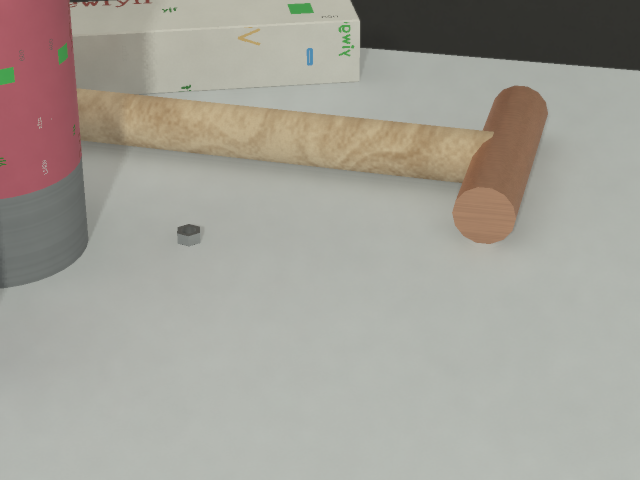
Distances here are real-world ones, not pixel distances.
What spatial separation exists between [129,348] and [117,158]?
0.166m

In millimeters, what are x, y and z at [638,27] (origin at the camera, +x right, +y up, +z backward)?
(227, 151, -1121)

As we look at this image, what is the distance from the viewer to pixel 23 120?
604 millimetres

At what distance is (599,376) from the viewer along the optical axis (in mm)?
578

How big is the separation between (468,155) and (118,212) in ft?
0.513

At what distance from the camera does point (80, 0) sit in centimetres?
120.6

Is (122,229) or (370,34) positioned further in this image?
(370,34)

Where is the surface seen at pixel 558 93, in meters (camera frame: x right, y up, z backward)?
(0.122, 0.075, -0.805)

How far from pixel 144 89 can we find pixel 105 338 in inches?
9.11

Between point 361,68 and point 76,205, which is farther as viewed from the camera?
point 361,68

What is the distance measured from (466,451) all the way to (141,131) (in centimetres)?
26.5

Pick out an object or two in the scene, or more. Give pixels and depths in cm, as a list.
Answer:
- nut (188, 235): 66.1 cm

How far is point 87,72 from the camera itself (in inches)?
31.20

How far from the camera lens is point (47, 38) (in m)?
0.600

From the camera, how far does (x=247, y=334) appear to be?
603 millimetres

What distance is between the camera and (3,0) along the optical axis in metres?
0.579

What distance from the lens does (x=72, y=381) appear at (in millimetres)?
575
